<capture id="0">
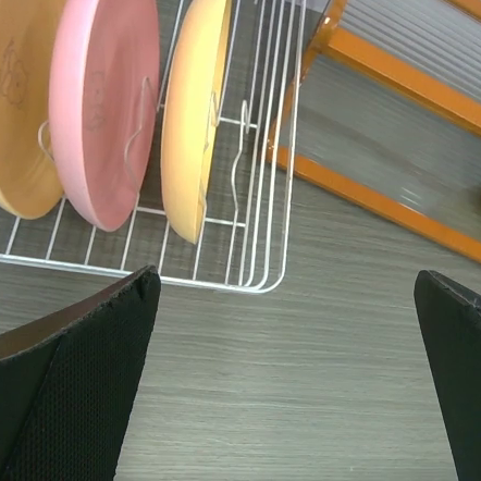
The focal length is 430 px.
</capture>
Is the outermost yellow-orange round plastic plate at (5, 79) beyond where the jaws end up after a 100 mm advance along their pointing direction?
Yep.
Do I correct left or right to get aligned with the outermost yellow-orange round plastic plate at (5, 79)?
Left.
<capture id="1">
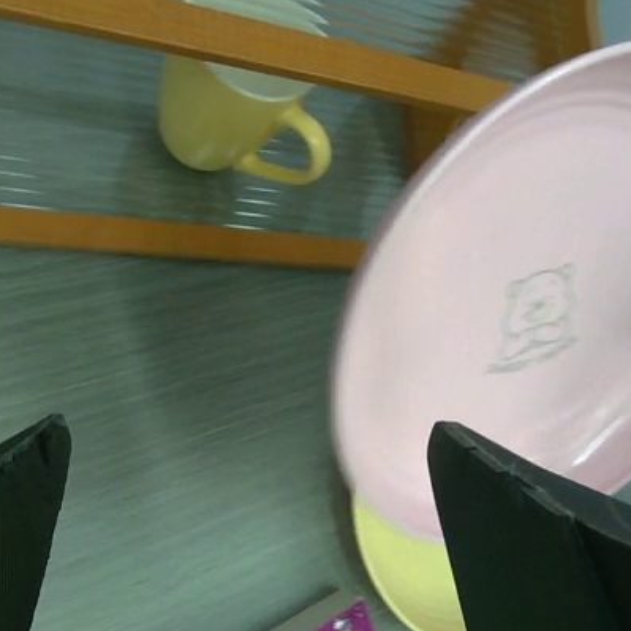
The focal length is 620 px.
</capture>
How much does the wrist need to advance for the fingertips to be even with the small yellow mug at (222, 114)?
About 232 mm.
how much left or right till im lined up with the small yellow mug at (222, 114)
Left 20 mm.
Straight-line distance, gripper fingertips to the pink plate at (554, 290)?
About 155 mm.
